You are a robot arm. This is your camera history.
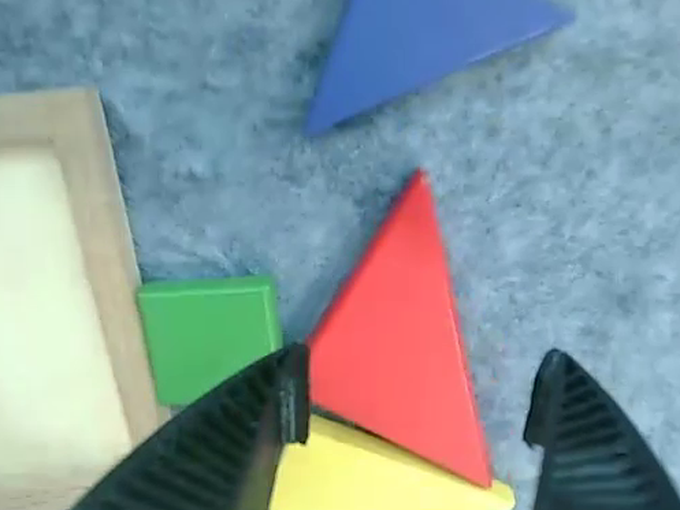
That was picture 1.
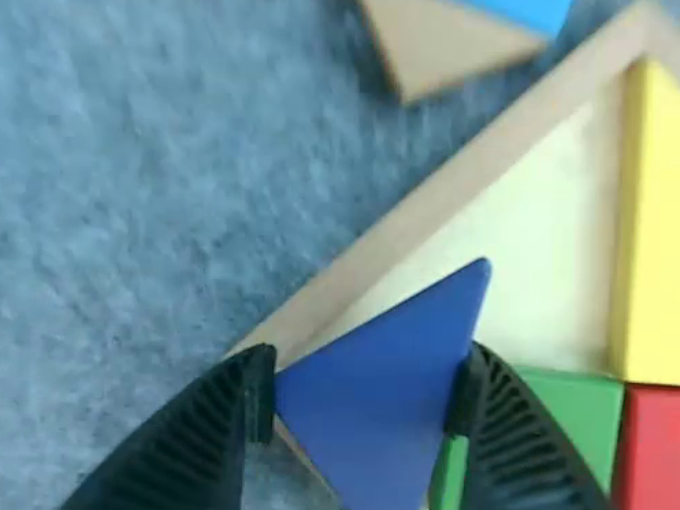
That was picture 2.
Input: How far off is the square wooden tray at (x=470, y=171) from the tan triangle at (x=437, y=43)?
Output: 2.8 centimetres.
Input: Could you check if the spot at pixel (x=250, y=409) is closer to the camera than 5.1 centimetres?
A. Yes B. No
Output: B. No
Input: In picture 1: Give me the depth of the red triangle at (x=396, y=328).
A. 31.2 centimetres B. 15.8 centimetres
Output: B. 15.8 centimetres
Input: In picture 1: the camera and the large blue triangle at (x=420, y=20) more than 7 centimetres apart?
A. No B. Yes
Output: B. Yes
